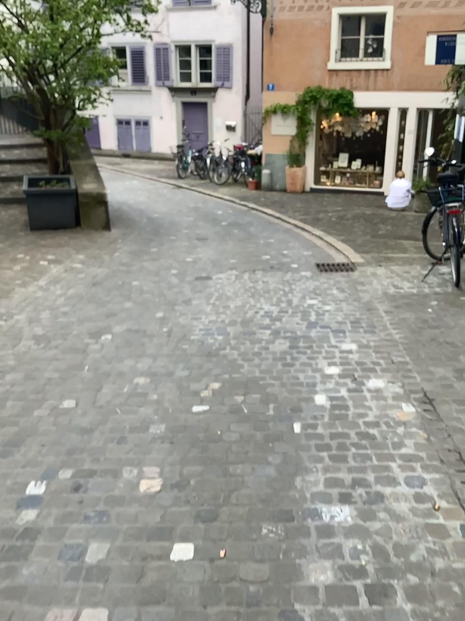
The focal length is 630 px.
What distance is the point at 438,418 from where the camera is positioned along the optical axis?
3200mm

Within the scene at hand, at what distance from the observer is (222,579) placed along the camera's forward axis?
2.14m

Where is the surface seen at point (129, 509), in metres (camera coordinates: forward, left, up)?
(2.54, 0.41, -0.79)

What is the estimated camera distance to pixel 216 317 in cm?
485

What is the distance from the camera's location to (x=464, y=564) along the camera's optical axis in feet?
7.15

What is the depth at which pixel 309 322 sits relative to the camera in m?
4.69

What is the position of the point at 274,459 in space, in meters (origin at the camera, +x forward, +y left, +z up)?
(2.87, -0.19, -0.68)

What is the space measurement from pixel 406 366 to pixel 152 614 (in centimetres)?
236

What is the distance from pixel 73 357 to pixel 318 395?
1.65 m

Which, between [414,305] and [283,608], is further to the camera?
[414,305]

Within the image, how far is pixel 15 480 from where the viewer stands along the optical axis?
2770mm

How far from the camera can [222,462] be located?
2864 mm

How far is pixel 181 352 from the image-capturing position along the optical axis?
4.19 m

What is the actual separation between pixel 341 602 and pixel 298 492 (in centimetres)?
63

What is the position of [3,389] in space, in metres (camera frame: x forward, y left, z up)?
(3.68, 1.33, -0.46)

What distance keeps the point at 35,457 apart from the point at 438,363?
240 centimetres

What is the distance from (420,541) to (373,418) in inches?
37.5

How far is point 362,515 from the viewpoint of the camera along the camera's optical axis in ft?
8.05

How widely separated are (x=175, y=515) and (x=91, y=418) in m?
1.00
